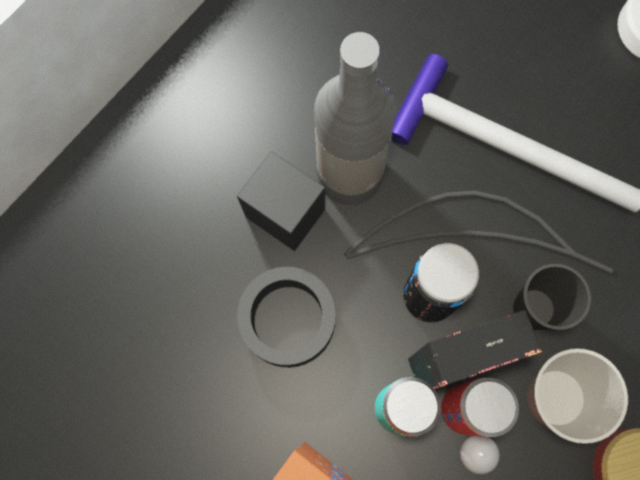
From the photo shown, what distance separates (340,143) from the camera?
0.68 meters

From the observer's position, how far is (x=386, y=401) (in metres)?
0.68

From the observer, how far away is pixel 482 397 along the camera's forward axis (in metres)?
0.68

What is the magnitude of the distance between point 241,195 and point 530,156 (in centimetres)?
33.4

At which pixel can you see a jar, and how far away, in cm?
(440, 282), 70.0 cm

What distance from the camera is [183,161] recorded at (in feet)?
2.89

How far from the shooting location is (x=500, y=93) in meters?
0.90

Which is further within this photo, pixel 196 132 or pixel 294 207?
pixel 196 132

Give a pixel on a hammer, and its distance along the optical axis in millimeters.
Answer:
(500, 137), 856 millimeters

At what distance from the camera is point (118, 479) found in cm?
79.7

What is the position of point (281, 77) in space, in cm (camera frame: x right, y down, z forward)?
(-4.7, -19.6, 90.4)

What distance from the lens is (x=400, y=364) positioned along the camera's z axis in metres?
0.82

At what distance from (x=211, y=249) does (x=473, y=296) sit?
30.1 cm

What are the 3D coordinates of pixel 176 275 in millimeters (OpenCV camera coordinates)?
(-163, 40, 848)

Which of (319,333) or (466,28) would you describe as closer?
(319,333)

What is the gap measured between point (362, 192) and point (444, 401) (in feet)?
0.79

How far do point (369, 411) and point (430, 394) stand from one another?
5.64 inches

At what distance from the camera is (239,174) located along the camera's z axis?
87.5 centimetres
